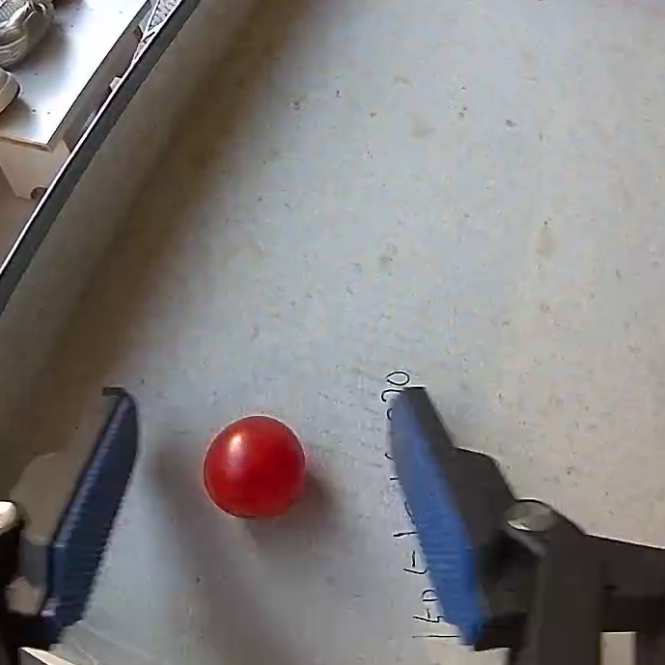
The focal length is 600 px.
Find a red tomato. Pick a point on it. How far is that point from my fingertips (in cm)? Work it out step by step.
Where the fingertips would meet: at (262, 402), depth: about 13.1 cm
Red tomato: at (254, 465), depth: about 10.9 cm
Ahead = object depth - fingertip depth = 10.9 - 13.1 = -2.2 cm
Right of the fingertips: about -0.2 cm
Down from the fingertips: about 0.7 cm
Straight-line distance = sqrt(ahead^2 + right^2 + down^2) = sqrt((-2.2)^2 + (-0.2)^2 + 0.7^2) = 2.3 cm
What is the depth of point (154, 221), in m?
0.161
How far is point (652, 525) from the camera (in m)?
0.110
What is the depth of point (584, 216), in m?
0.153
